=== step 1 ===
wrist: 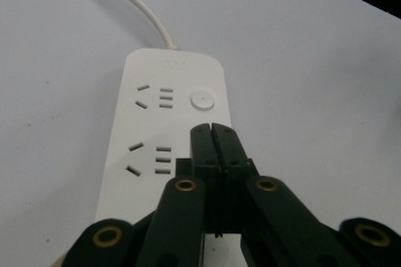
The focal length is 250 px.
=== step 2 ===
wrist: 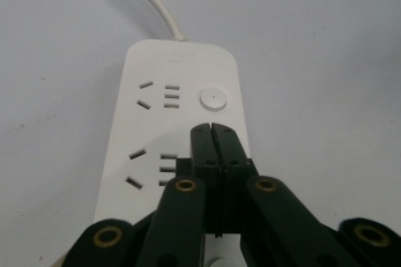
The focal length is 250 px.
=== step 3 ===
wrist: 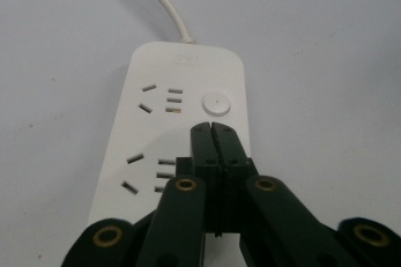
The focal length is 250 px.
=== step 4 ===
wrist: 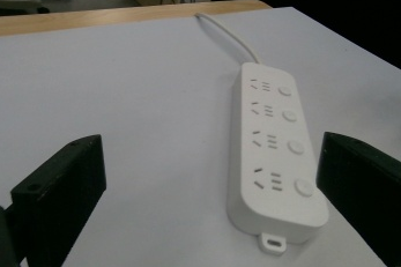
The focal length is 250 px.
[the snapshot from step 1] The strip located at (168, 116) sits 14 cm from the camera.
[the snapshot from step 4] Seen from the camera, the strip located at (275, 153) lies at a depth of 21 cm.
